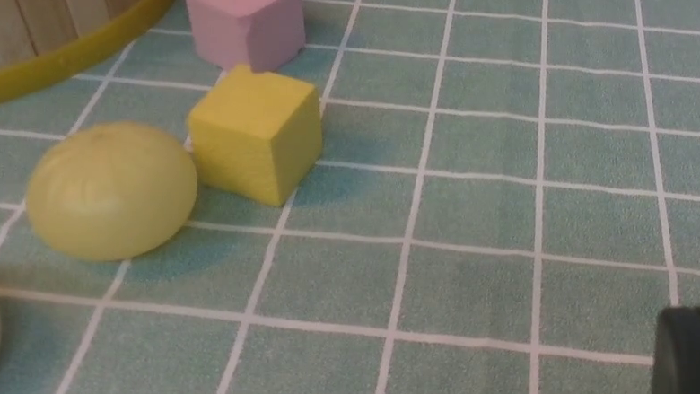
Is the spot at pixel x=579, y=170 more remote from the camera than the spot at pixel x=112, y=65? Answer yes or no.

No.

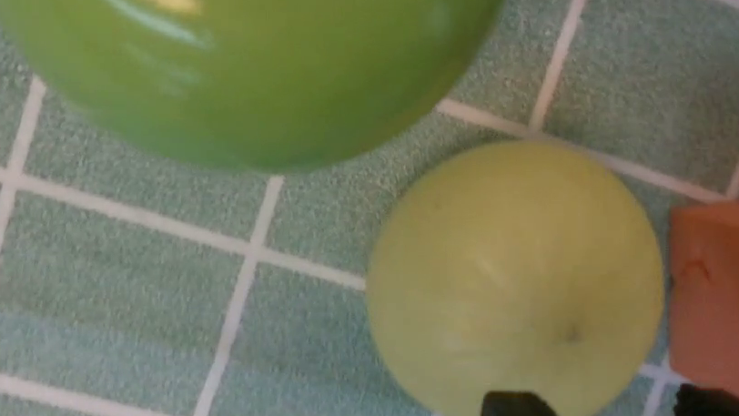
Is the spot at pixel x=466, y=355 more remote from the camera than the spot at pixel x=287, y=47? Answer yes or no.

Yes.

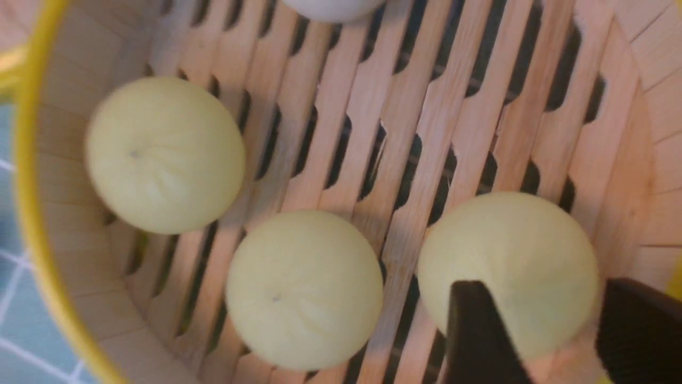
Is the spot at pixel x=168, y=65 more remote from the camera than the spot at pixel x=467, y=254? Answer yes or no.

Yes.

